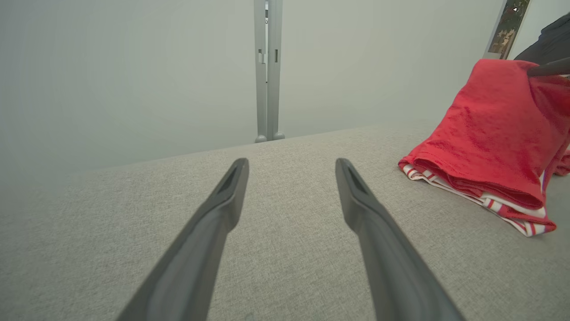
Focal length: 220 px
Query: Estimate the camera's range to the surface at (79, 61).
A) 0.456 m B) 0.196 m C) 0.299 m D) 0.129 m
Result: A
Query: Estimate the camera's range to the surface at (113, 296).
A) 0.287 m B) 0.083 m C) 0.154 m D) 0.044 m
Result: C
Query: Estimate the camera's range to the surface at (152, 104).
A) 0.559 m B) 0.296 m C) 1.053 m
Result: A
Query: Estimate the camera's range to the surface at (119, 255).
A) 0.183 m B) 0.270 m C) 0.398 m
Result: A
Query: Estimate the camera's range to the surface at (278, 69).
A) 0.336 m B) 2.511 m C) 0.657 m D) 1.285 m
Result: C
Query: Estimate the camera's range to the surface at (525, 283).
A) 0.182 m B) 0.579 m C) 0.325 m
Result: A
